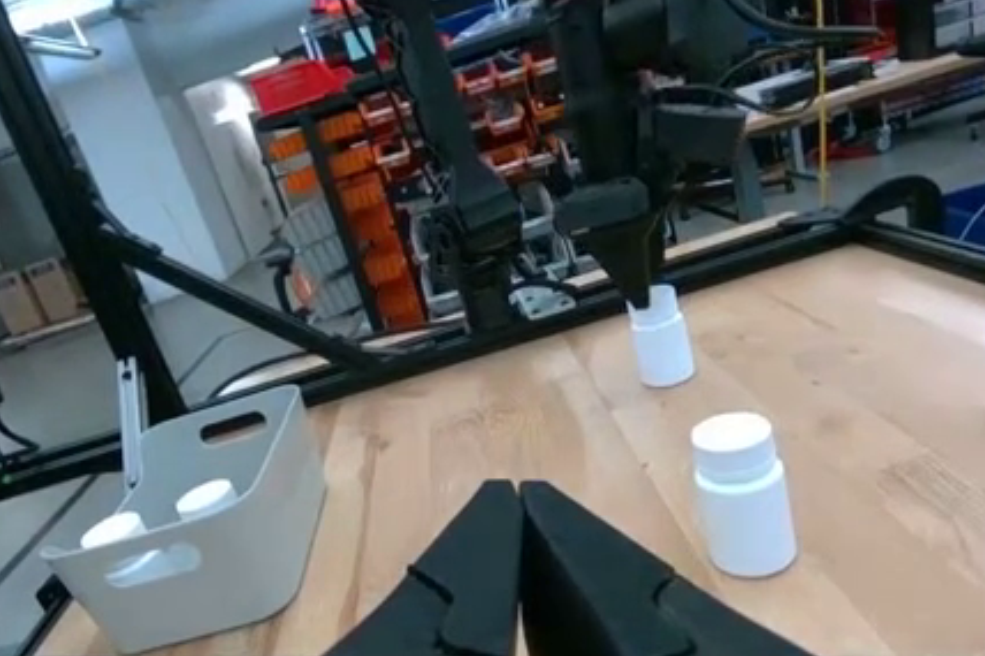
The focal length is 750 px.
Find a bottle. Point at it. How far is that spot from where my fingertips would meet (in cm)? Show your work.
Where the fingertips would meet: at (509, 508), depth ~ 10.9 cm
Bottle: at (744, 507), depth ~ 34.4 cm
Forward = object depth - fingertip depth = 34.4 - 10.9 = 23.5 cm
Right of the fingertips ~ 13.2 cm
Down from the fingertips ~ 4.0 cm
Total distance = sqrt(forward**2 + right**2 + down**2) = sqrt(23.5**2 + 13.2**2 + 4.0**2) = 27.2 cm
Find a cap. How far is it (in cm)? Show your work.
Location: (735, 445)
Edges: (696, 454), (773, 442)
Apparent size = sqrt((773 - 696)**2 + (454 - 442)**2) = 78 px
True size ~ 3.4 cm
Distance from the camera = focal length * true size / apparent size = 750 * 3.4 / 78 = 32.7 cm
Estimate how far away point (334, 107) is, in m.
2.692
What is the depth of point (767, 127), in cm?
240.6
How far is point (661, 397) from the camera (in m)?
0.564
